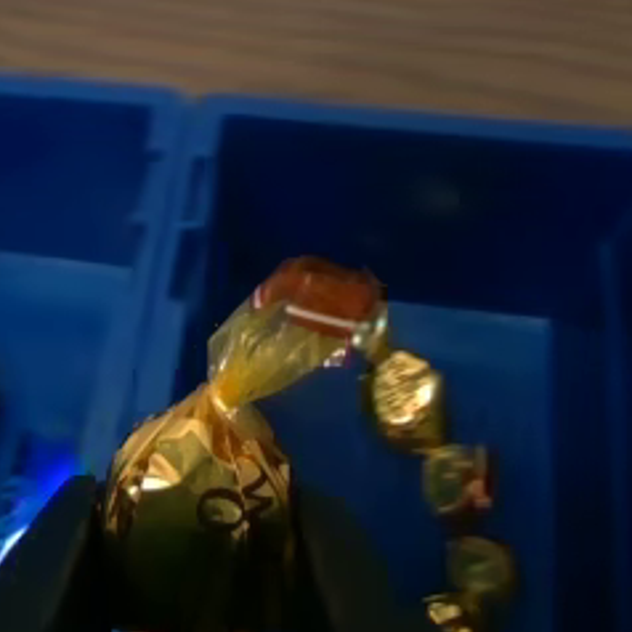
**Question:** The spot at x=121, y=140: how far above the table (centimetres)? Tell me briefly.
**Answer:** It's 6.5 centimeters up.

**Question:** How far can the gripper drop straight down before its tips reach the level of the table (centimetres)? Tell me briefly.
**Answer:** The drop is 12.6 centimeters.

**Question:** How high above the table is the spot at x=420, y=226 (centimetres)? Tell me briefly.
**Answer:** Its height is 4.4 centimeters.

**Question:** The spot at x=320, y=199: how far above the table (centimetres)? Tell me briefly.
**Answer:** It's 5.1 centimeters up.

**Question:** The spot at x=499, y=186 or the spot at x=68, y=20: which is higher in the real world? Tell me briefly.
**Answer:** It's the spot at x=499, y=186.

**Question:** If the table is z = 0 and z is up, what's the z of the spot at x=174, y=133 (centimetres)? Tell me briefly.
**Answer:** Its height is 7.8 centimeters.

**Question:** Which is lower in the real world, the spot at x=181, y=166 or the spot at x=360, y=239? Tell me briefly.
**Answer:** It's the spot at x=360, y=239.

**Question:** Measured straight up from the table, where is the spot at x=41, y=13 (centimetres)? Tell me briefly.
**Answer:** It's 0.0 centimeters up.

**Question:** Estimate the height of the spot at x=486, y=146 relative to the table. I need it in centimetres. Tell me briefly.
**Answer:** Its height is 7.5 centimeters.

